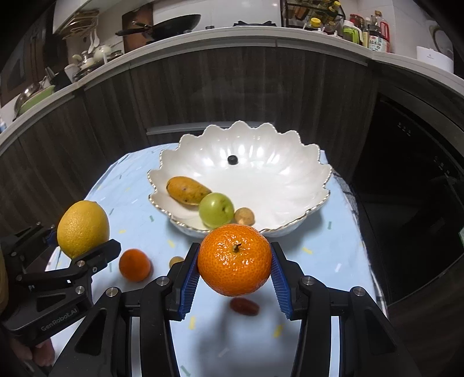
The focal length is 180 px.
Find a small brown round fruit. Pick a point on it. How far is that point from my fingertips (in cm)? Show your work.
Where the fingertips would meet: pixel (236, 249), depth: about 12.9 cm
Small brown round fruit: pixel (244, 215), depth: about 23.9 cm
Forward = object depth - fingertip depth = 23.9 - 12.9 = 11.0 cm
Right of the fingertips: about 1.1 cm
Down from the fingertips: about -1.6 cm
Distance = sqrt(forward^2 + right^2 + down^2) = sqrt(11.0^2 + 1.1^2 + (-1.6)^2) = 11.2 cm
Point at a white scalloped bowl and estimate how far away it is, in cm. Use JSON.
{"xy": [279, 178], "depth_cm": 32.1}
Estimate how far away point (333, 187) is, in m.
0.293
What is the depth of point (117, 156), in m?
0.842
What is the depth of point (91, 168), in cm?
75.5
